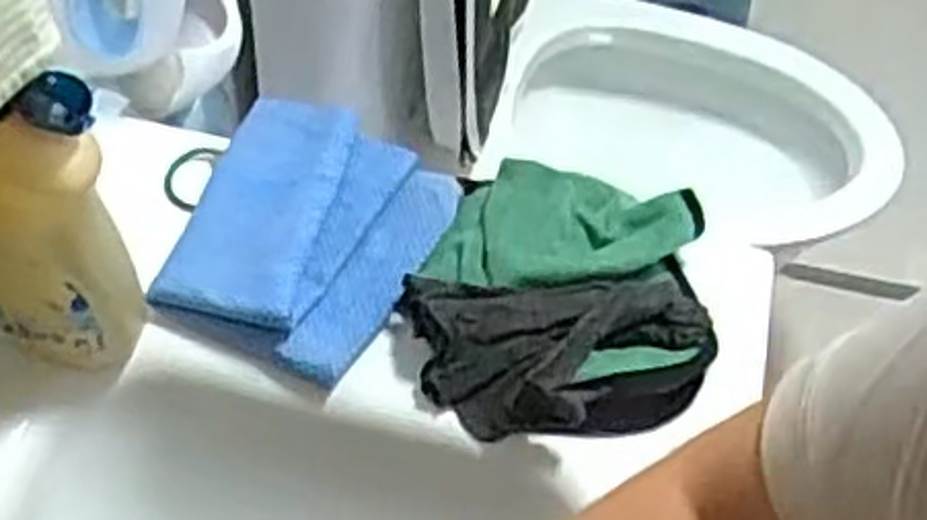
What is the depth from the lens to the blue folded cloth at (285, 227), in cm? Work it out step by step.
Edge pixels: (353, 116), (217, 339)
True size across the view ≈ 15.0 cm
Size in pixels = √((353 − 217)² + (339 − 116)²) = 261 px
Focal length ≈ 1230 px
Distance = focal length × true size / size in pixels = 1230 × 15.0 / 261 = 70.7 cm
